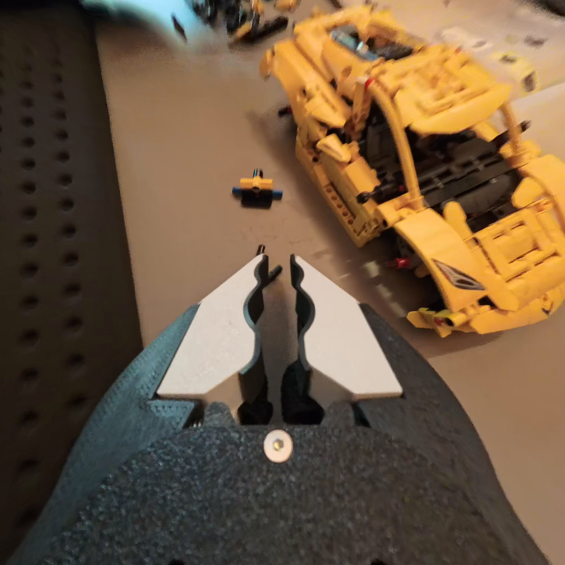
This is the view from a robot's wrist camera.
Is the point at column 458, row 236 out past 9 inches from the camera? Format: JSON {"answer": false}
Tell me how far it is between the point at column 13, row 371 and the point at column 411, row 342. In inches, please. Format: JSON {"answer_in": 9.1}
Estimate, in the real 3D scene, the distance from the point at column 206, row 30 to the point at column 290, row 147. In inches, please. Format: JSON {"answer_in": 7.3}
Compute the norm of the vector from the point at column 458, row 236 to the point at column 553, row 414. In inches, please. Format: JSON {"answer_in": 5.0}
In terms of distance to the camera, which is greater: the point at column 13, row 371 or the point at column 302, row 433? Format: JSON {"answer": "point at column 13, row 371"}
I want the depth gap: how far behind the point at column 290, row 147 is the point at column 206, row 30? In inches, please. Format: JSON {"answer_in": 1.9}
Depth to the point at column 553, row 414, please. In inches, please. Format: JSON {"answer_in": 5.6}
